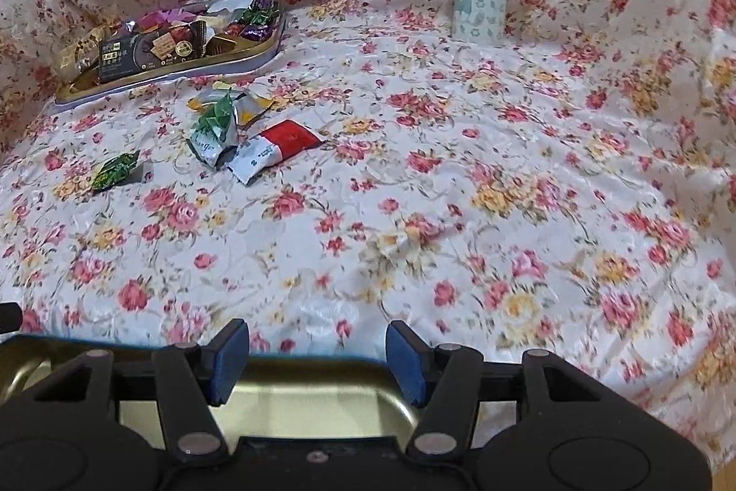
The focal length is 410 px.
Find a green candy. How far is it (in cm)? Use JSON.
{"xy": [116, 168], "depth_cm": 31.4}
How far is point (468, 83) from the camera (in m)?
0.356
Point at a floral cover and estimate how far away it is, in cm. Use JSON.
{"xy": [548, 191], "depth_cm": 25.7}
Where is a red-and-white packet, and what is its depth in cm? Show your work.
Location: (275, 144)
Edges: (231, 170), (307, 129)
Span in the image = √((307 − 231)² + (170 − 129)²) = 86 px
Physical span ≈ 7.0 cm
Depth = focal length × physical span / span in the image = 410 × 7.0 / 86 = 33.4 cm
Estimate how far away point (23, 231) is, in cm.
30.5
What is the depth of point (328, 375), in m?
0.203
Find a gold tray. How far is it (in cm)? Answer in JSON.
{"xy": [287, 398], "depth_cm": 20.6}
